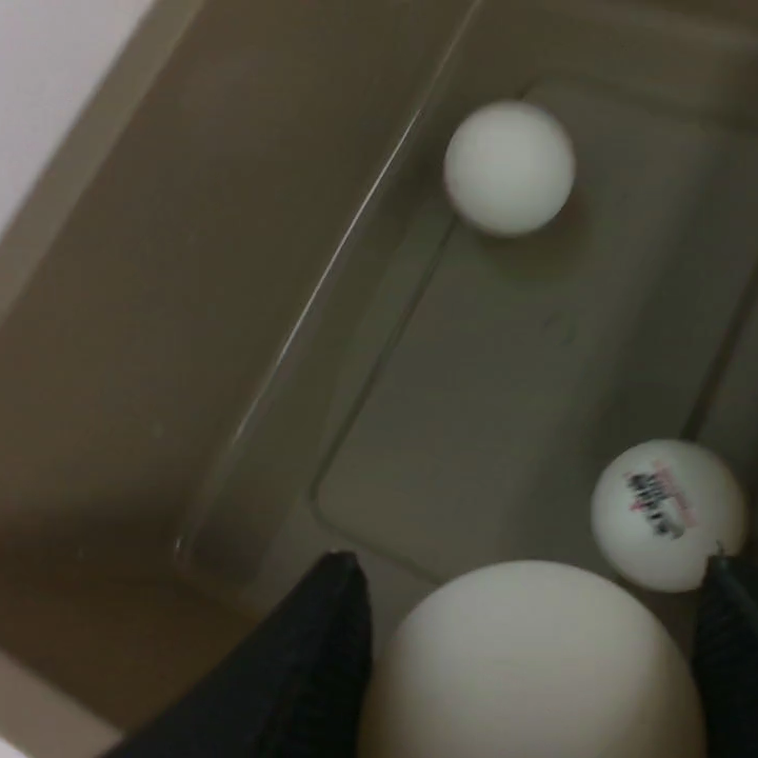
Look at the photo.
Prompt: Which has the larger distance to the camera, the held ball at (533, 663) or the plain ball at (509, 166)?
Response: The plain ball

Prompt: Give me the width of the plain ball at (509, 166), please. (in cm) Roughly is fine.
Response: 4 centimetres

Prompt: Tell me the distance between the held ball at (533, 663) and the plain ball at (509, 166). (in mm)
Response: 210 millimetres

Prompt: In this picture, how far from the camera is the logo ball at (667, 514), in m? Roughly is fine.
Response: 0.26 metres

